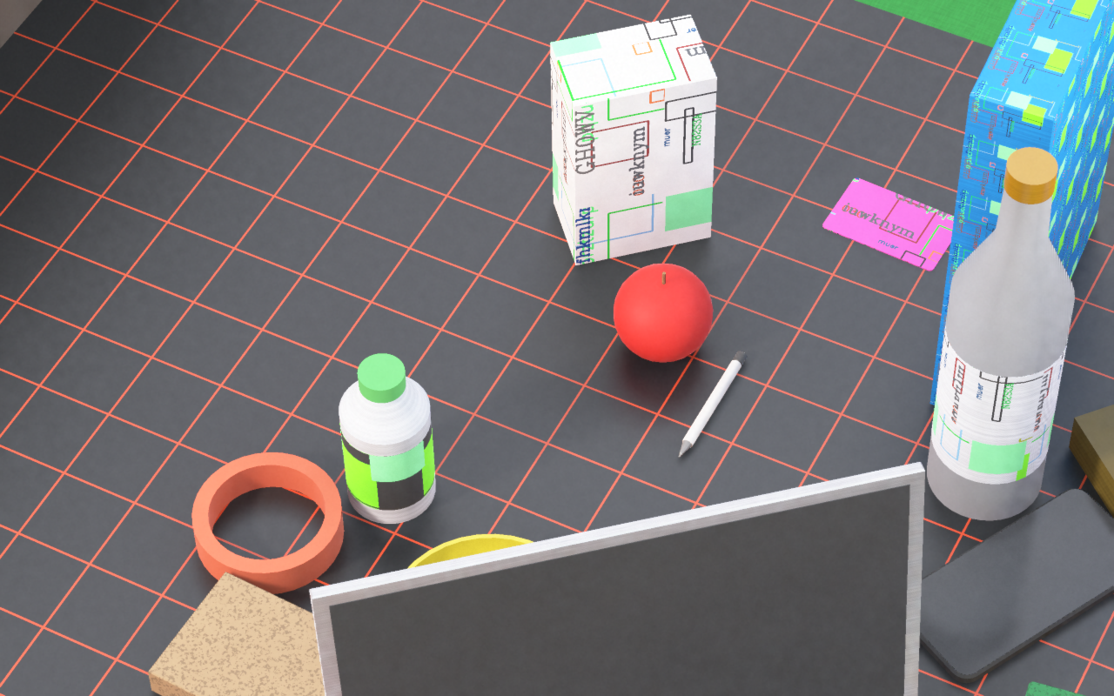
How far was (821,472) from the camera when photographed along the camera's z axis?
6.812 ft

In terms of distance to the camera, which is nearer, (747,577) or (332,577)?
(747,577)

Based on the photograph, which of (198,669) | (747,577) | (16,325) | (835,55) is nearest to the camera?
(747,577)

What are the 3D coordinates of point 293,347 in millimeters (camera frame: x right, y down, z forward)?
(-180, 0, 2149)

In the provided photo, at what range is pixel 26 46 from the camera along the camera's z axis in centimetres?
233.5

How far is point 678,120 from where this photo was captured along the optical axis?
2105mm

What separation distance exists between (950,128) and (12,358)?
0.689 meters

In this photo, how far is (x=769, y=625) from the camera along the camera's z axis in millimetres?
1847

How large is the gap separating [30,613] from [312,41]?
1.755 feet

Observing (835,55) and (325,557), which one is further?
(835,55)

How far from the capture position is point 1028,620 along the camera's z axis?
1990 mm

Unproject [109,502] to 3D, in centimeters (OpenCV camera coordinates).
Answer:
(-29.5, 10.2, 206.8)

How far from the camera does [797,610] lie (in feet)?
6.049

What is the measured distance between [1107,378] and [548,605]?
1.700 feet

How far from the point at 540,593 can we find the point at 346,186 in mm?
543

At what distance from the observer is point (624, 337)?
2.113 metres

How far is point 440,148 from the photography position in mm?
2265

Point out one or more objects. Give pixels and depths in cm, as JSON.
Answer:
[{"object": "phone", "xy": [1018, 585], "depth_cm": 200.7}, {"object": "box", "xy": [633, 138], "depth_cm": 210.7}]
